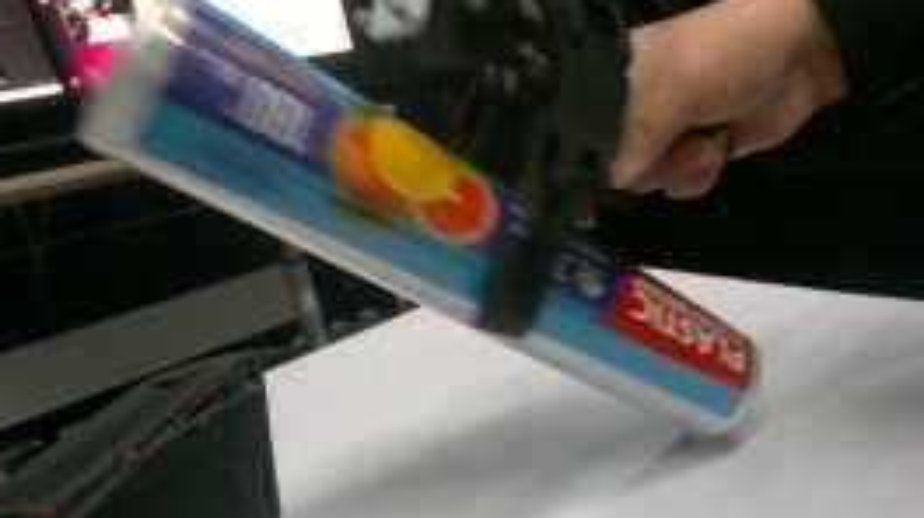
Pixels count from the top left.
**Question:** Can you tell how far the tube is from the camera? In centimeters, please. A rough figure will do. Say it as you would aloud.
**Answer:** twenty-six centimetres

**Question:** Looking at the tube, how wide is it? In centimeters, please. A rough figure will do. Say it as you would aloud.
**Answer:** six centimetres

**Question:** Estimate the actual length of the tube. In centimeters, please. A rough figure will do. Say it as you would aloud.
**Answer:** thirty centimetres

